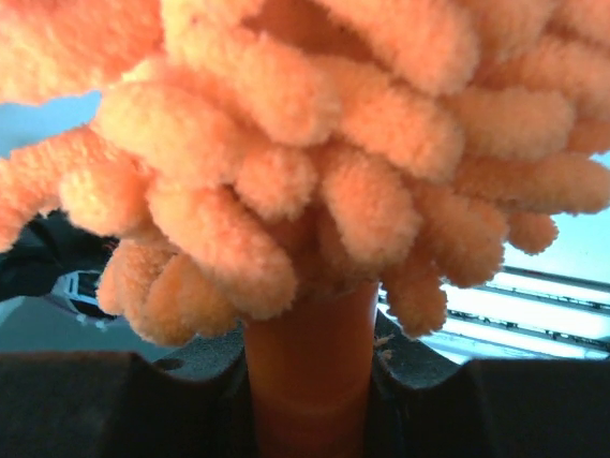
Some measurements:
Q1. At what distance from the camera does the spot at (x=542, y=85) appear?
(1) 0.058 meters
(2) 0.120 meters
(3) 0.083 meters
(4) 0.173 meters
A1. 1

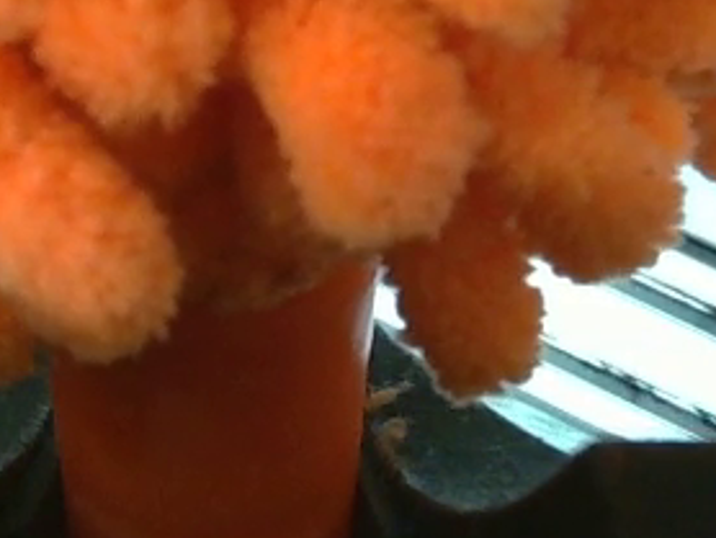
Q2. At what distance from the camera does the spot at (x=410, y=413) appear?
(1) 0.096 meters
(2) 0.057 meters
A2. 1

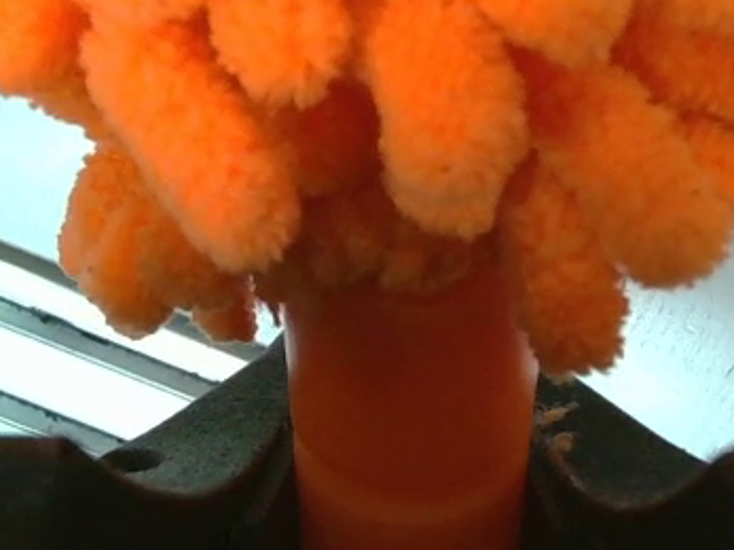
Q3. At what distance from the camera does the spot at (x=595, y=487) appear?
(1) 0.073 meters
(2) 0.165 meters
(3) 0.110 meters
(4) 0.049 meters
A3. 1

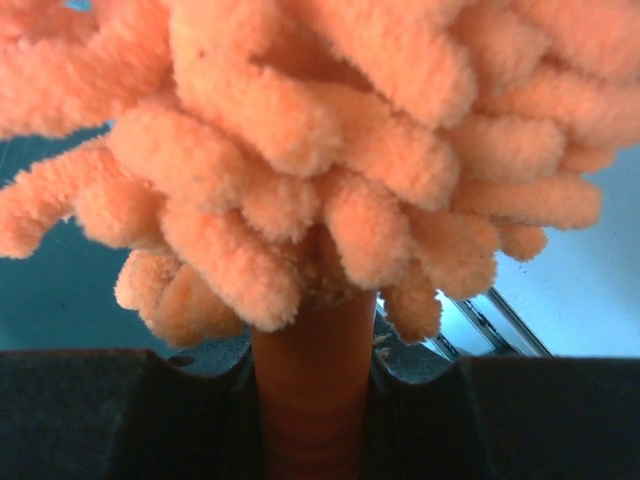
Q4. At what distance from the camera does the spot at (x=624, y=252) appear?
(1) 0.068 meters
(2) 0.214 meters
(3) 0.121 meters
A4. 2

